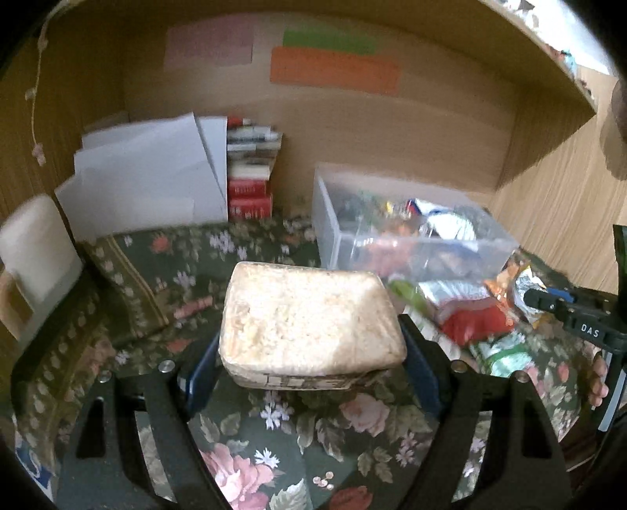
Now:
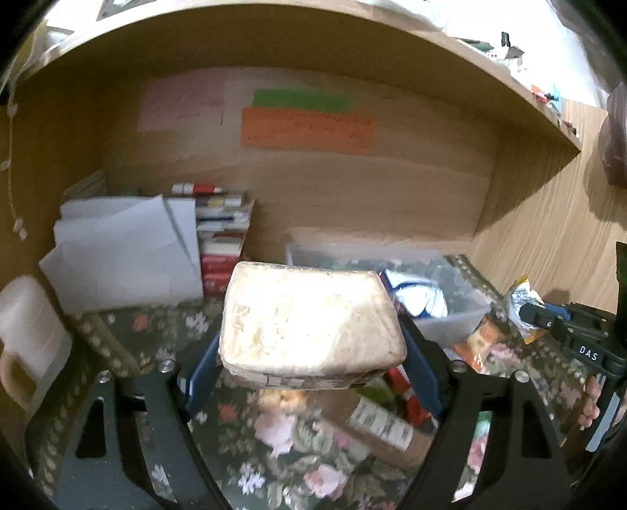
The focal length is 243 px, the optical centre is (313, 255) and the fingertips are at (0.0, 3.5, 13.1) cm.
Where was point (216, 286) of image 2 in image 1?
[241, 212]
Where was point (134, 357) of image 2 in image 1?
[148, 284]
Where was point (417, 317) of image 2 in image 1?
[449, 243]
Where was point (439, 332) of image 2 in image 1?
[469, 266]
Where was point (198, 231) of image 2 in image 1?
[228, 151]
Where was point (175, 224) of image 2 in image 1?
[205, 142]
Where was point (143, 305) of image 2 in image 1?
[163, 225]
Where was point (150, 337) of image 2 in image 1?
[169, 259]
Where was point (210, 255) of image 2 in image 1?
[238, 179]
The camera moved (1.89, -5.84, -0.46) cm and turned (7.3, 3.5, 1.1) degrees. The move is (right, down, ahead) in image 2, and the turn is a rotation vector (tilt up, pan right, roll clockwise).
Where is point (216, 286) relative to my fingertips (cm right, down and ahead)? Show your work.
Same point in image 1: (241, 212)
Lens distortion: too large to triangulate
Estimated depth ~ 31.7 cm
Right of the camera ~ -13.6 cm
Down from the camera ~ 4.4 cm
From the fingertips = (right, down, depth) - fingertips = (-13.6, 4.4, 31.7) - (0.0, 3.5, 13.1) = (-13.6, 0.9, 18.6) cm
Would closing now pinch that exact spot? no
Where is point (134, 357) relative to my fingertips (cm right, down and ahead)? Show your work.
Same point in image 1: (148, 284)
Lens distortion: too large to triangulate
Estimated depth ~ 20.7 cm
Right of the camera ~ -21.1 cm
Down from the camera ~ 12.1 cm
From the fingertips = (right, down, depth) - fingertips = (-21.1, 12.1, 20.7) - (0.0, 3.5, 13.1) = (-21.1, 8.6, 7.6) cm
Would closing now pinch that exact spot? no
